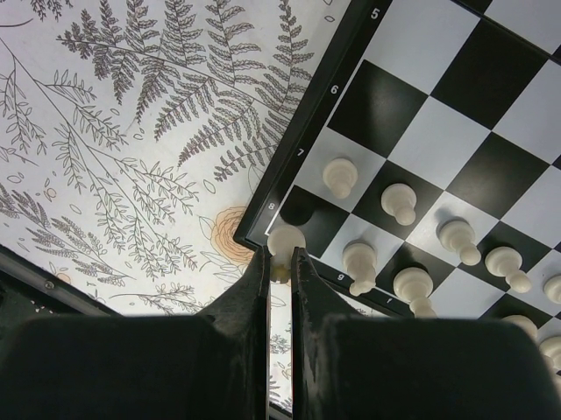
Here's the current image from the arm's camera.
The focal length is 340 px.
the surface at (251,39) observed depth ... 15.7 centimetres
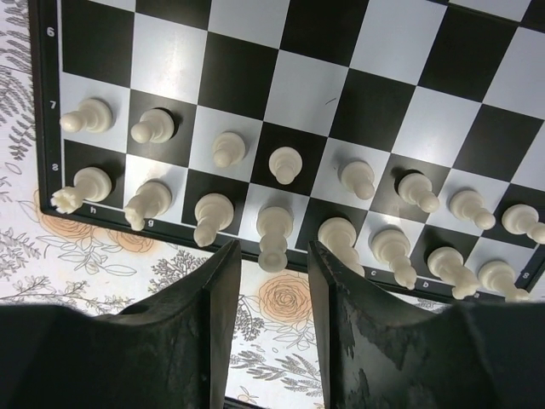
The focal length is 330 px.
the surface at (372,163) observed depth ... 16.2 centimetres
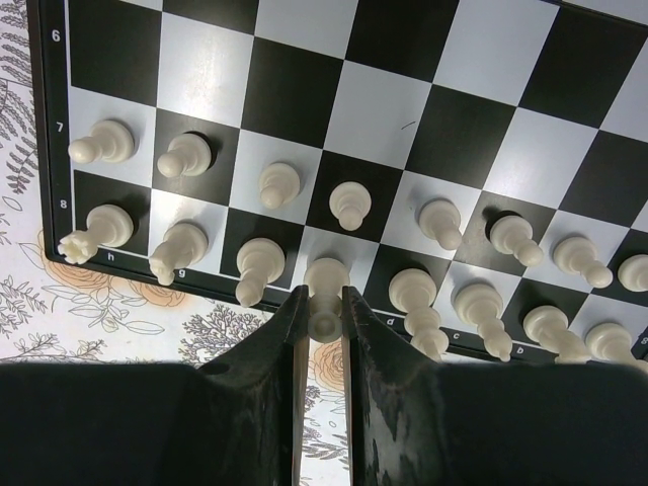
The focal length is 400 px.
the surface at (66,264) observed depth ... 17.5 centimetres
